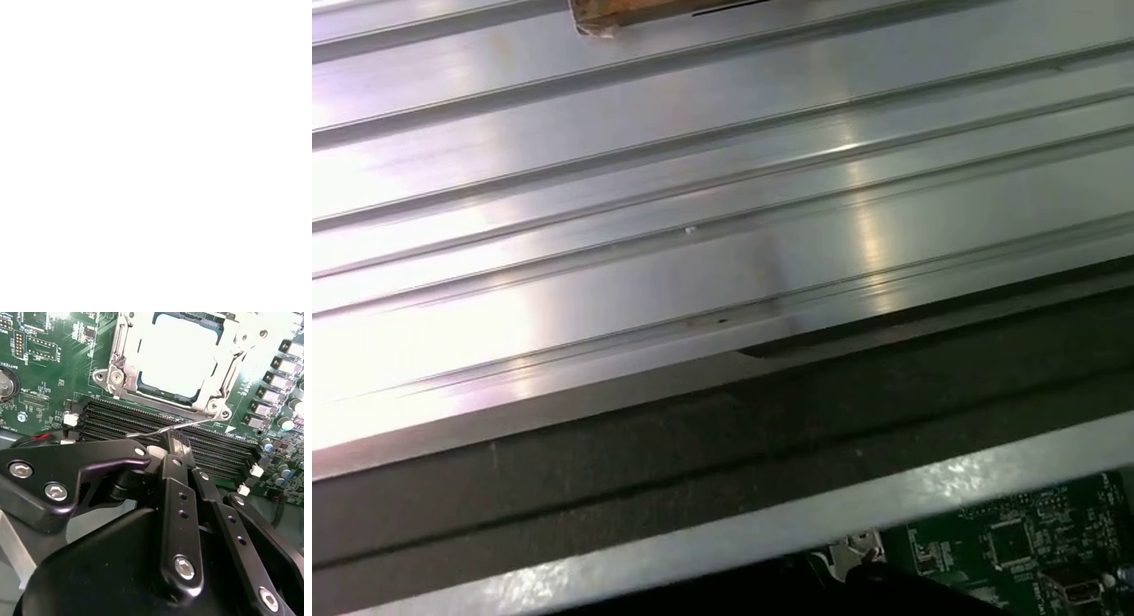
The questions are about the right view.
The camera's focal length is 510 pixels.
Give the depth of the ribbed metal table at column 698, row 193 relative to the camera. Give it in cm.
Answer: 23.2 cm
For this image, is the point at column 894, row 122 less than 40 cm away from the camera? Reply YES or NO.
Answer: YES
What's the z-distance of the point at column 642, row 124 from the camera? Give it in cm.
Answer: 23.0 cm
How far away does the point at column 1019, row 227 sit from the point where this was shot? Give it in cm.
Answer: 24.1 cm
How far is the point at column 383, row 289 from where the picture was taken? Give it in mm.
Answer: 226 mm
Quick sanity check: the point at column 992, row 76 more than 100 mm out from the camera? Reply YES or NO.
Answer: YES
